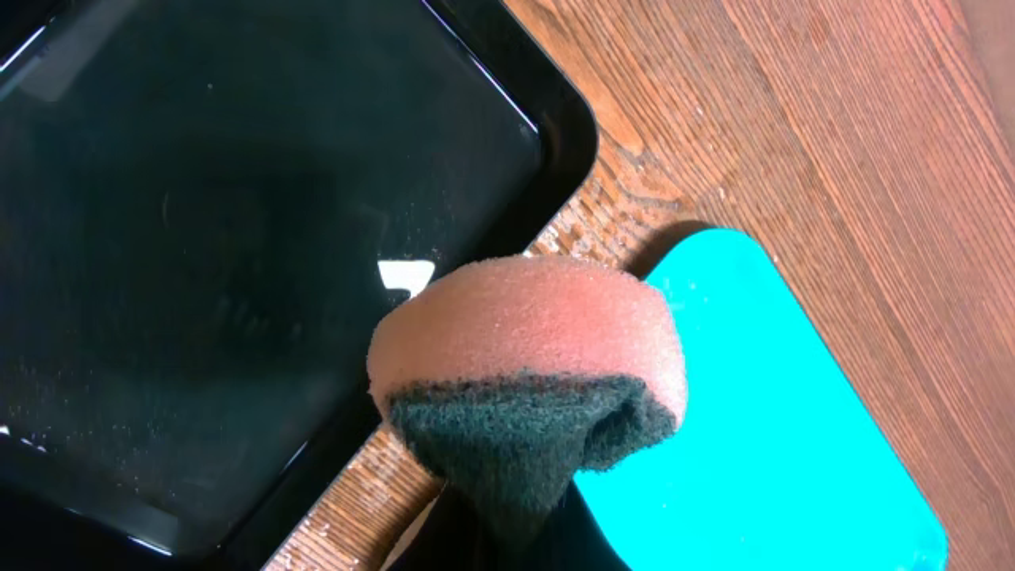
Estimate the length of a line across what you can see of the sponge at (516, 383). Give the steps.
True size ~ 4.4 cm
Edge pixels: (420, 459), (644, 285)
Apparent size = sqrt((644 - 420)**2 + (459 - 285)**2) = 284 px
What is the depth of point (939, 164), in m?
0.364
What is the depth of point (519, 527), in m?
0.067
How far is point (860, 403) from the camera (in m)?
0.352
